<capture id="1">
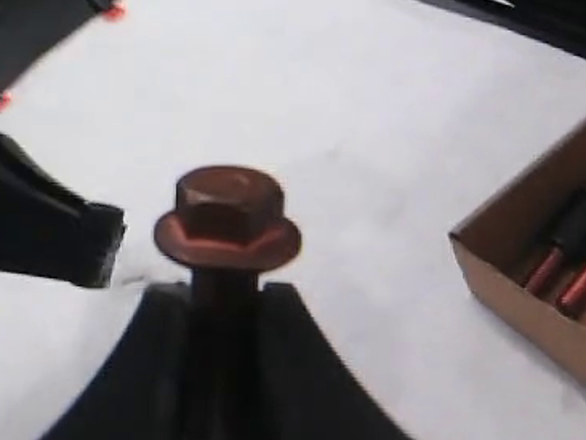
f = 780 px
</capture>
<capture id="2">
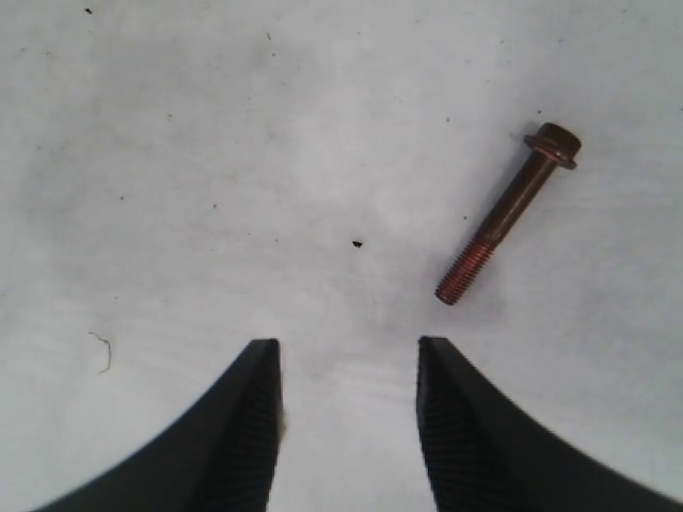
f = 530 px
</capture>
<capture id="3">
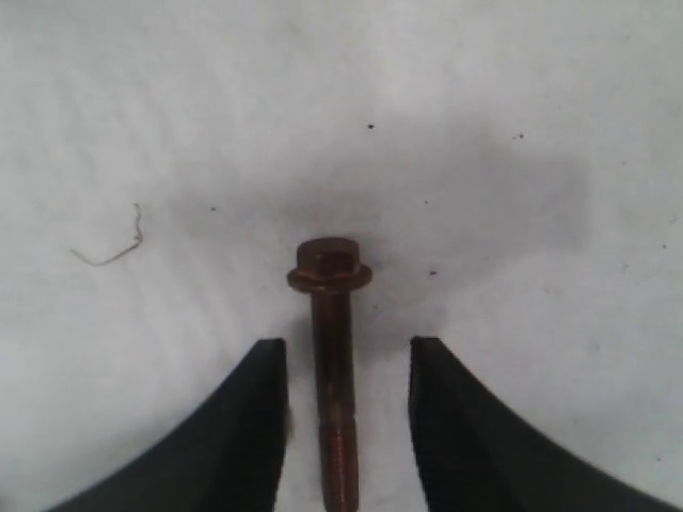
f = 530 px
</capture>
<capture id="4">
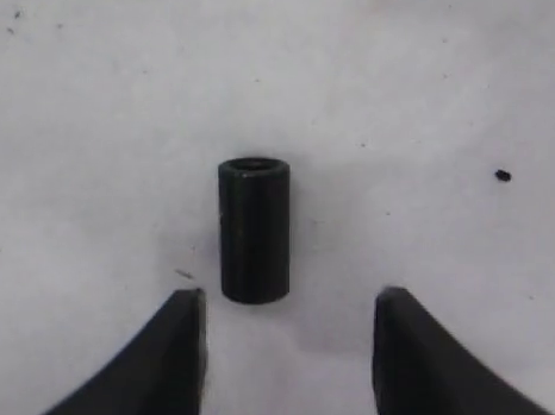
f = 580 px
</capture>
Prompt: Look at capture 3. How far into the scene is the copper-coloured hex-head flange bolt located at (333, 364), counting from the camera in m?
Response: 0.138 meters, roughly.

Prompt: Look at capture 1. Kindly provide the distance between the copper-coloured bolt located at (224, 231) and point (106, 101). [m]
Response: My estimate is 0.559 meters.

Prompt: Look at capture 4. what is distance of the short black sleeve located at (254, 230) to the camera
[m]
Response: That's 0.145 meters.

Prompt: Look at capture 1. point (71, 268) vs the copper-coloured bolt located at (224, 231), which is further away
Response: Point (71, 268) is the farther one.

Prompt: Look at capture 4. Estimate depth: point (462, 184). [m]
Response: 0.160 meters or so.

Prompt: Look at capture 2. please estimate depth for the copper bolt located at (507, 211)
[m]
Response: 0.189 meters or so.

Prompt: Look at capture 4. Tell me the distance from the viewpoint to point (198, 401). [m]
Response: Estimated at 0.116 meters.

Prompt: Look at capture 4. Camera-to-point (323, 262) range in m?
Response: Estimated at 0.166 meters.

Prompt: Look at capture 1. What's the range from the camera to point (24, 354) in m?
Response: 0.493 meters, roughly.

